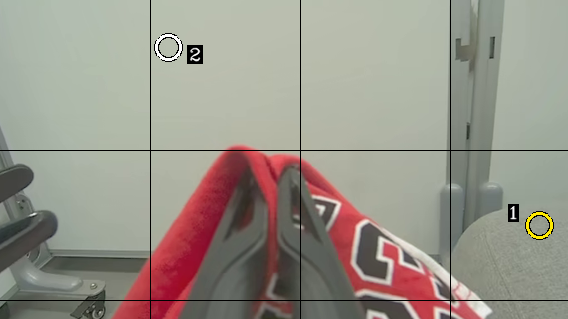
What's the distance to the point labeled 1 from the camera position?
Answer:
Around 45.1 cm.
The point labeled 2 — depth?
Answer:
Around 76.1 cm.
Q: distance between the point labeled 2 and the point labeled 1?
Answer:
Around 64.7 cm.
